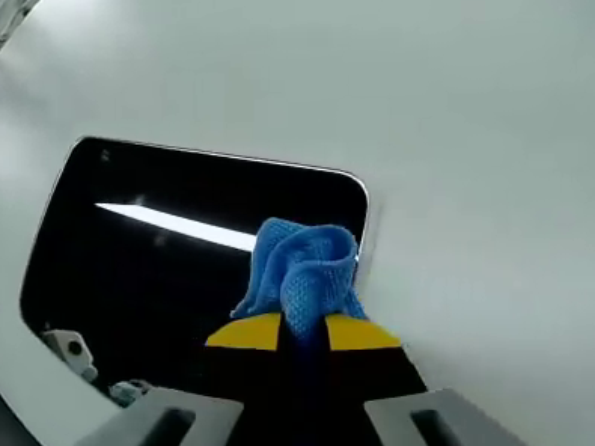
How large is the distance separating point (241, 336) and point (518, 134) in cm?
17.4

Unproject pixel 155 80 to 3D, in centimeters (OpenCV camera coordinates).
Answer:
(-11.3, -11.0, 21.5)

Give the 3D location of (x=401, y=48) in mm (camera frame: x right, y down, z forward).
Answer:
(70, -112, 178)

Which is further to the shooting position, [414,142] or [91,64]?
[91,64]

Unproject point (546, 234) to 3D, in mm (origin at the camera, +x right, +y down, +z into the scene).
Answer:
(129, 12, 128)

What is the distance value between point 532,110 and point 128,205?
257 mm

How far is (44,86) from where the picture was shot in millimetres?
270

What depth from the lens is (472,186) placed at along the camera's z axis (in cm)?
14.4

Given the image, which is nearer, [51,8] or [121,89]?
[121,89]

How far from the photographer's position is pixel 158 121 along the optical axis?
0.651 ft

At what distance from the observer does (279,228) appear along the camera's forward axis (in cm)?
12.8

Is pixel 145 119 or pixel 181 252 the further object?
pixel 145 119

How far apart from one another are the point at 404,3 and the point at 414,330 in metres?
0.225

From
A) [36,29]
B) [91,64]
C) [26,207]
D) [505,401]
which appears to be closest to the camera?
[505,401]

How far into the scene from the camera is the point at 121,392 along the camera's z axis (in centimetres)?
14.1

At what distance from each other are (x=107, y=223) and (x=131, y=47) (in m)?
0.188

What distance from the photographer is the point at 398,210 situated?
149 millimetres

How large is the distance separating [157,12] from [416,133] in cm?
29.0

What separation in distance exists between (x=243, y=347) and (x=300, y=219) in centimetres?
7.8

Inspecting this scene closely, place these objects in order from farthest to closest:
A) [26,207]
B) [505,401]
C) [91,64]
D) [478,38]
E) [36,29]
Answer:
[36,29], [91,64], [26,207], [478,38], [505,401]

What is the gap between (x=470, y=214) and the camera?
14.0 centimetres

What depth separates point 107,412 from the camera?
0.144 metres

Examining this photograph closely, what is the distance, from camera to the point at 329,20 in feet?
0.651
